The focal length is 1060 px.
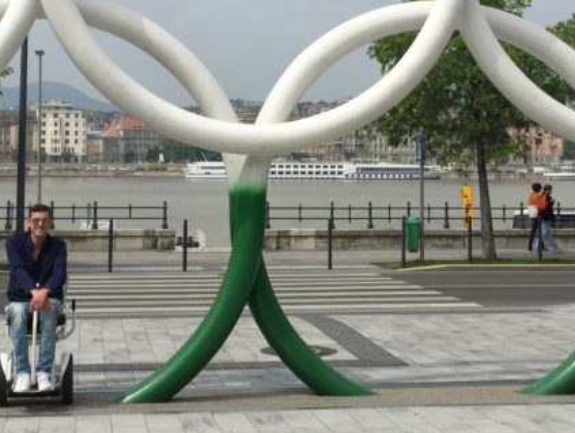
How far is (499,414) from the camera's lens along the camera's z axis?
347 inches

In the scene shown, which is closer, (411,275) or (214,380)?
(214,380)

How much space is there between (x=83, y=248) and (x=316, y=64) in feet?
54.0

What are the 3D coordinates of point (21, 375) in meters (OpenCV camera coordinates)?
(-2.12, 1.25, 8.57)

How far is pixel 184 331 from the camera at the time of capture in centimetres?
1319

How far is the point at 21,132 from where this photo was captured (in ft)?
60.5

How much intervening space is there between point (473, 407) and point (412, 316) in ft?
18.8

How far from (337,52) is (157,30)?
59.7 inches

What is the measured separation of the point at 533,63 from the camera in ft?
73.4

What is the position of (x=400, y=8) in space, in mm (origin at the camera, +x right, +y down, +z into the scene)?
(963, -1765, 8952)

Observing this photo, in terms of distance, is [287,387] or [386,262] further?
[386,262]

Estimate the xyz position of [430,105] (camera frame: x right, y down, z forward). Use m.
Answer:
(3.08, -2.40, 22.96)

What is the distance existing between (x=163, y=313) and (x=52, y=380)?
20.8 feet

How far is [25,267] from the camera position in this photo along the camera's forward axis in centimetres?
849

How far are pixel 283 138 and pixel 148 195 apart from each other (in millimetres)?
59706

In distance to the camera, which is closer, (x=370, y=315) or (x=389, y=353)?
(x=389, y=353)

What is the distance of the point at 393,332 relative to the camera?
1327cm

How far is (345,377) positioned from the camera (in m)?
10.1

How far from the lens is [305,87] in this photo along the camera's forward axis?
882cm

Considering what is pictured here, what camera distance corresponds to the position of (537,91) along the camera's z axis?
29.5 feet

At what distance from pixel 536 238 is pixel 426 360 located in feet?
46.7

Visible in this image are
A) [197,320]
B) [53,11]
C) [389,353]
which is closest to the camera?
[53,11]

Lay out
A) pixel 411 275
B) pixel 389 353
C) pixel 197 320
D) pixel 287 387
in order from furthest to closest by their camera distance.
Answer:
1. pixel 411 275
2. pixel 197 320
3. pixel 389 353
4. pixel 287 387
